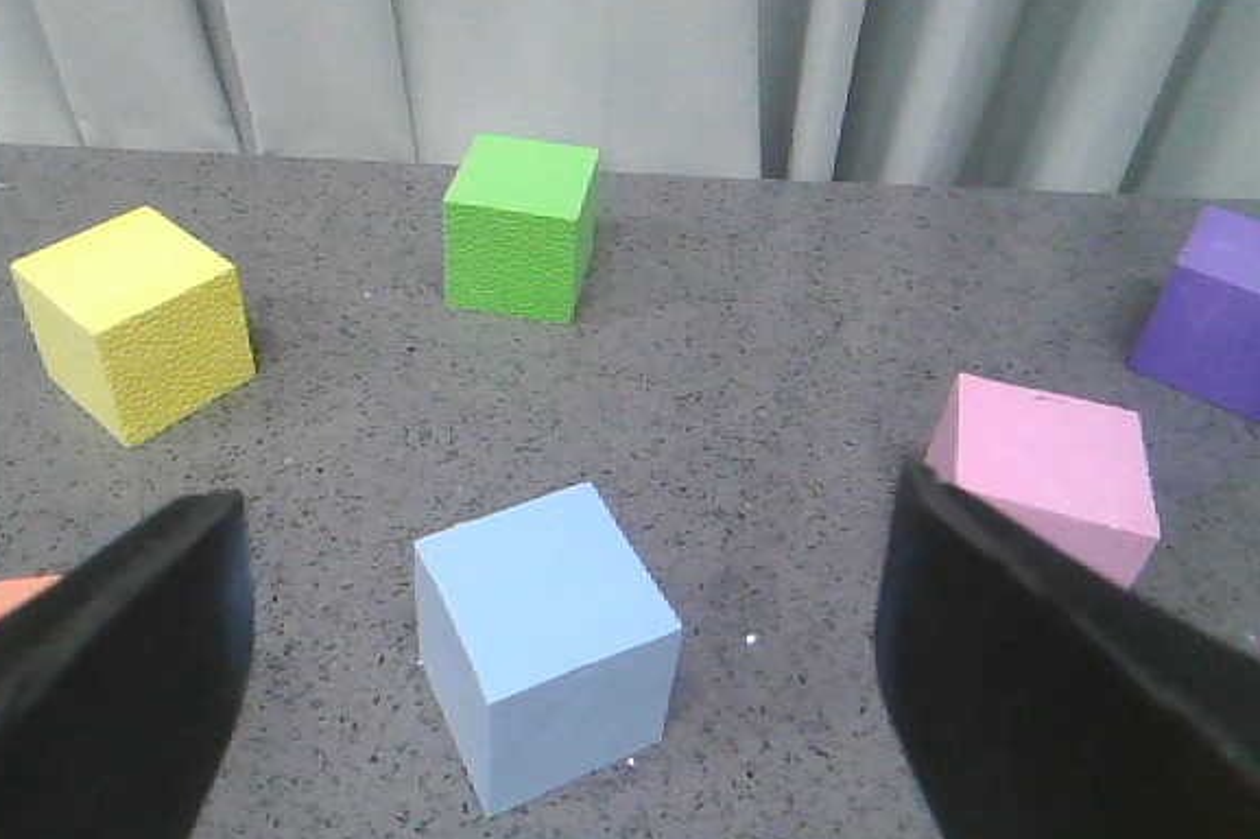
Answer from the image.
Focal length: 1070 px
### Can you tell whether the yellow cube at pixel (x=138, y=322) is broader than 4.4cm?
yes

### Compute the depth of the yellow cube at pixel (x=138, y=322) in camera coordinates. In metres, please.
That's 0.398m.

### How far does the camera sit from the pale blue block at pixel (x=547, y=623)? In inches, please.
11.8in, roughly.

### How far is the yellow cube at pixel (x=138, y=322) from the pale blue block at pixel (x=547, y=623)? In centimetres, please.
It comes to 20.0cm.

